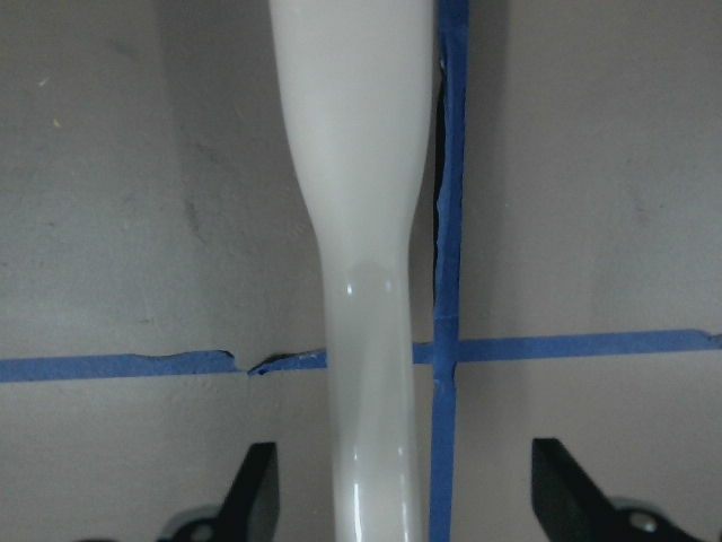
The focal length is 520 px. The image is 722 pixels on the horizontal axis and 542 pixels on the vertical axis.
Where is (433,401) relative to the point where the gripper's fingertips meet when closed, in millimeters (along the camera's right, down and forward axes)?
(17, -5, 56)

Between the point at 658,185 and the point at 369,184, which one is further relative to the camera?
the point at 658,185

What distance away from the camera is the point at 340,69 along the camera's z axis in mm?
121

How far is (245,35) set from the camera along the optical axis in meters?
0.168

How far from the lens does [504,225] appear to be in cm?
19.3

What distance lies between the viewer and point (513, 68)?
17.4 centimetres

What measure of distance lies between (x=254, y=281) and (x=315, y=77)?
94mm

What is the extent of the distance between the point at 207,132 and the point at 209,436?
12.3cm

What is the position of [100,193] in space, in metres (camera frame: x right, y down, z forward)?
(-0.091, -0.028, 0.183)

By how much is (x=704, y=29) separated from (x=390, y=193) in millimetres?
130

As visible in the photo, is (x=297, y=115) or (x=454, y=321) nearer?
(x=297, y=115)

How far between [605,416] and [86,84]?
235 millimetres

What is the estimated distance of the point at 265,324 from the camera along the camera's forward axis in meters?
0.202

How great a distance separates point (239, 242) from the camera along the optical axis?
0.626 ft

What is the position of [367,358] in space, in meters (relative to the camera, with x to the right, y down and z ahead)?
(0.001, 0.022, 0.134)

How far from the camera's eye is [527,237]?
0.195 metres

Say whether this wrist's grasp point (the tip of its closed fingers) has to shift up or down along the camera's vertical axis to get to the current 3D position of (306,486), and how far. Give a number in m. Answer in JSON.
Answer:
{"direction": "down", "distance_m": 0.035}

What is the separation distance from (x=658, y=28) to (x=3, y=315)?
253mm

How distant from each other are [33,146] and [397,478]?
0.523 feet

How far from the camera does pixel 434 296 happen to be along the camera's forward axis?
0.200 metres

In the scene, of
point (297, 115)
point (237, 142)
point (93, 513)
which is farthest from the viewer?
point (93, 513)

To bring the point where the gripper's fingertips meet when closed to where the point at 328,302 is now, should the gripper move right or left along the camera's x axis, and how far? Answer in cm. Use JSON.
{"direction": "left", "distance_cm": 2.1}

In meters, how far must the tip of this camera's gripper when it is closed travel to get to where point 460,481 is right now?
0.084

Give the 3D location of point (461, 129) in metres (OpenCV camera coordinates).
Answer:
(0.034, -0.049, 0.180)

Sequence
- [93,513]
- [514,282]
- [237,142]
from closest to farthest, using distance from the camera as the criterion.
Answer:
1. [237,142]
2. [514,282]
3. [93,513]

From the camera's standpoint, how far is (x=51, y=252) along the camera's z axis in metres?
0.189
